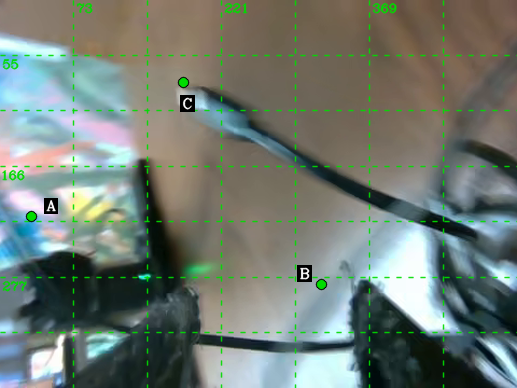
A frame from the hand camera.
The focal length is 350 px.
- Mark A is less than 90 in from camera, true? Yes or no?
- Yes
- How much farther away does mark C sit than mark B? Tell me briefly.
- 8.4 in farther.
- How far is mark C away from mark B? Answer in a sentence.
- It comes to 12.9 in.
